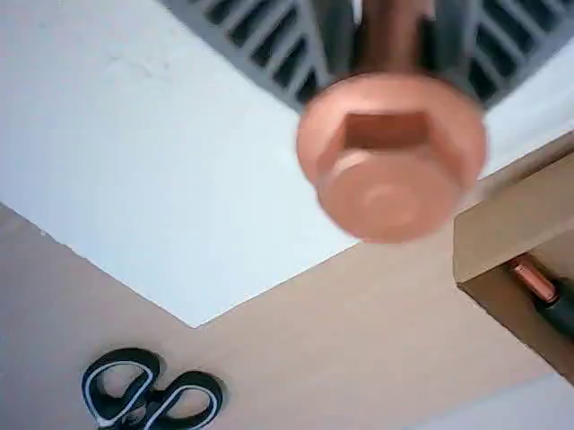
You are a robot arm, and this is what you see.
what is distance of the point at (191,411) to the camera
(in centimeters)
~26.6 cm.
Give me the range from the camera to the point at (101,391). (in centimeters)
~26.1 cm.
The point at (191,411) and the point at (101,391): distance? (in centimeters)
~5.9 cm.
